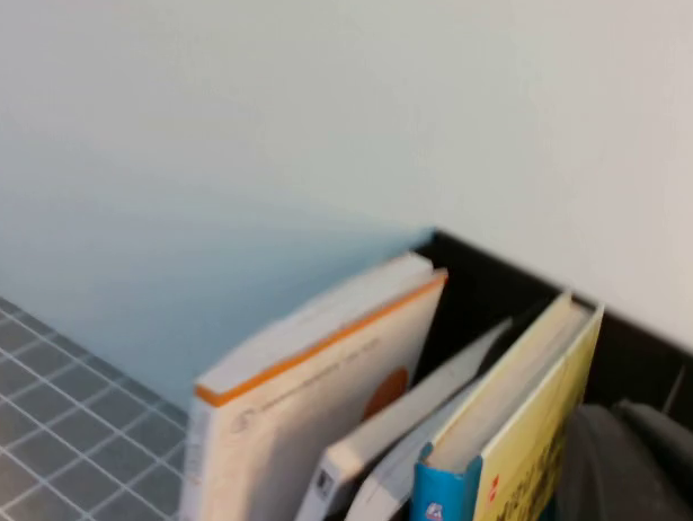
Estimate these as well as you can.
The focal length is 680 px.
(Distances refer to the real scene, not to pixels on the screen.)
Distance (the spot at pixel (52, 327), the spot at pixel (95, 412)) - 13.3cm.
the spot at pixel (105, 389) distance from viewpoint - 62.5cm.
3D distance between the spot at pixel (90, 427) and the spot at pixel (673, 321) - 46.1cm.
depth at the spot at pixel (52, 327) - 68.9cm.
